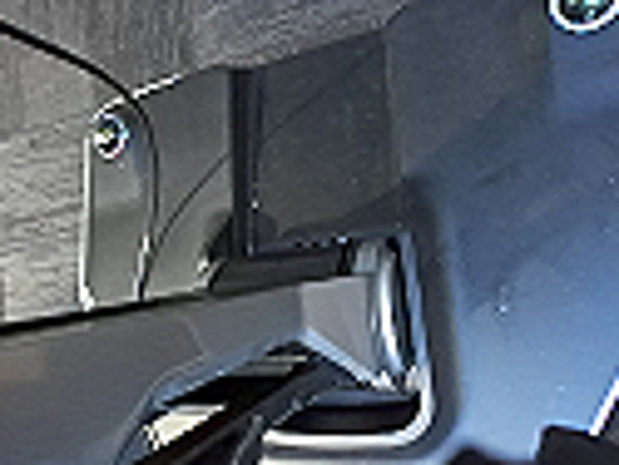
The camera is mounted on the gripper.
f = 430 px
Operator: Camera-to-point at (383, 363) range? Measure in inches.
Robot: 12.5
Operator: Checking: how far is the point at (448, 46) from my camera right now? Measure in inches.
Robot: 16.2
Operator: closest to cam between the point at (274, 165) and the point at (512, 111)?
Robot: point at (512, 111)
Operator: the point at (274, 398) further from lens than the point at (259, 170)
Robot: no
